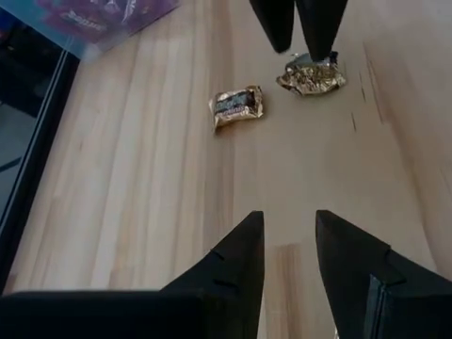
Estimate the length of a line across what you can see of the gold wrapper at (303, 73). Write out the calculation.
Real size ≈ 4.3 cm
Endpoints: (278, 76), (339, 71)
Size in pixels = sqrt((339 - 278)^2 + (76 - 71)^2) = 61 px
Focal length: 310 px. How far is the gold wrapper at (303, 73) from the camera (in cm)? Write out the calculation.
Depth = focal length * real size / size in pixels = 310 * 4.3 / 61 = 21.9 cm
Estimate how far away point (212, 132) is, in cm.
25.9
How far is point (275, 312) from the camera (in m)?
0.173
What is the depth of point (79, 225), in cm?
29.3
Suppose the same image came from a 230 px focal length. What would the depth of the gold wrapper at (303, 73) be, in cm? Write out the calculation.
Depth = focal length * real size / size in pixels = 230 * 4.3 / 61 = 16.2 cm
